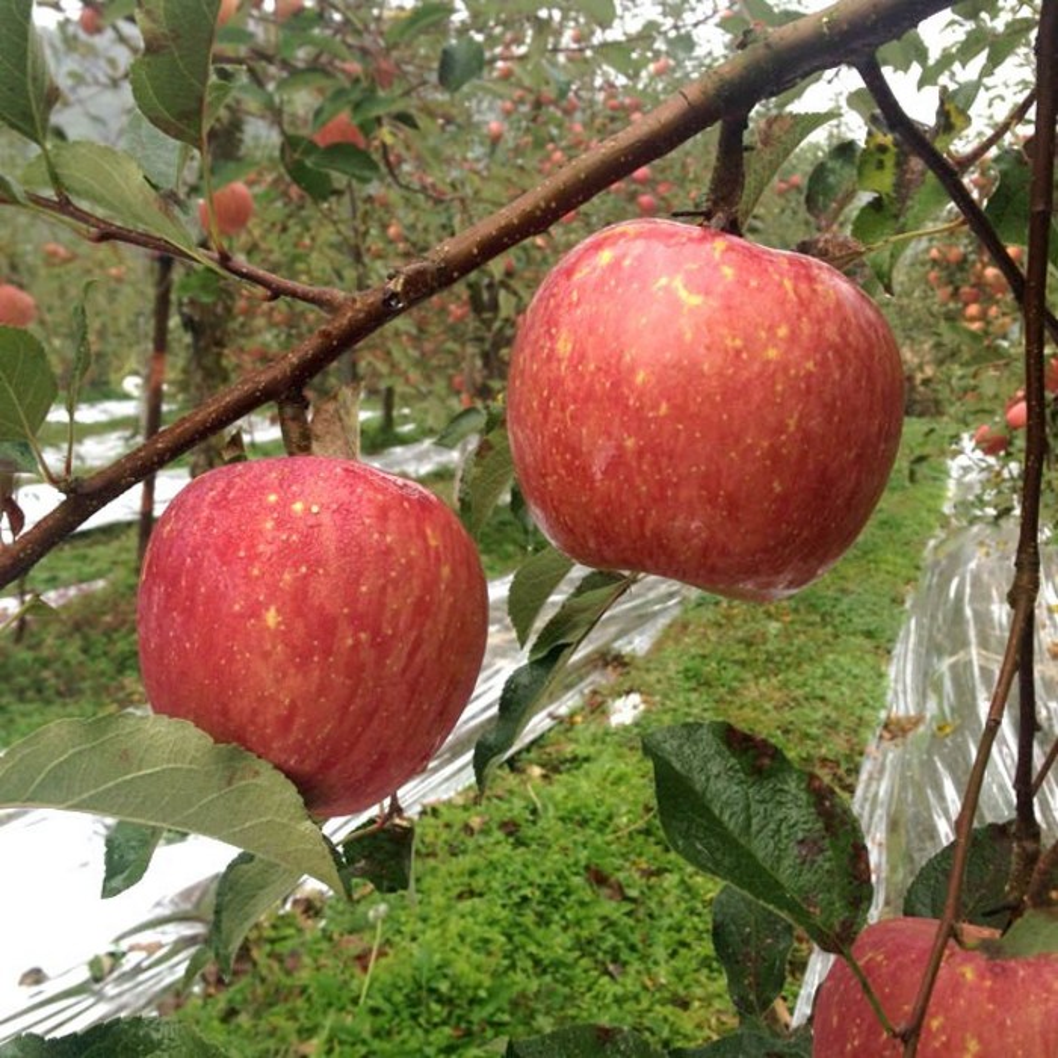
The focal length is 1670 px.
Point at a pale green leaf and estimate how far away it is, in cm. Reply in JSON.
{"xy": [112, 189], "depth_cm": 38.4}
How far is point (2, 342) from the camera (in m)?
0.380
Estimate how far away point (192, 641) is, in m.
0.374
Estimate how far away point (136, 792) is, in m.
0.324
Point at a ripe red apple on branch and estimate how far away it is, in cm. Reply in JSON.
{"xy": [702, 407], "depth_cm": 36.7}
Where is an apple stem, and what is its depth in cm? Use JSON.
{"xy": [727, 177], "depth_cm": 38.1}
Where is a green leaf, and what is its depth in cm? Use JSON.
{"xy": [762, 827], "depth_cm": 37.6}
